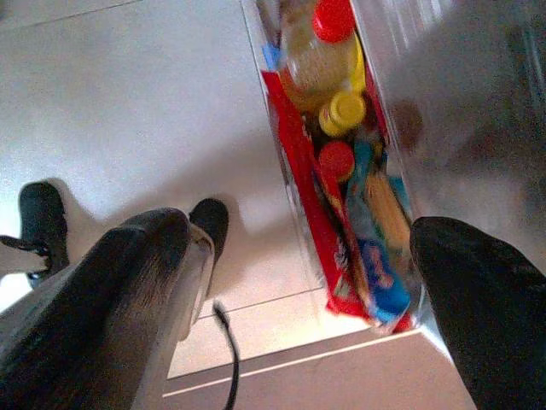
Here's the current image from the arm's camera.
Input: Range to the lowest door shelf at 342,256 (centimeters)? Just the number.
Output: 33.2
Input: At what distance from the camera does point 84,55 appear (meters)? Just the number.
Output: 0.612
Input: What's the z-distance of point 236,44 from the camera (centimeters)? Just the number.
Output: 60.8
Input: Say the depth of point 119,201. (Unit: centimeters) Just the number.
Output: 62.6
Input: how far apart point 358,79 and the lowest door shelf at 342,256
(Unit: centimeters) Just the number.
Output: 16.6
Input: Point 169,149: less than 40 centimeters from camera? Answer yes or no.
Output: No.
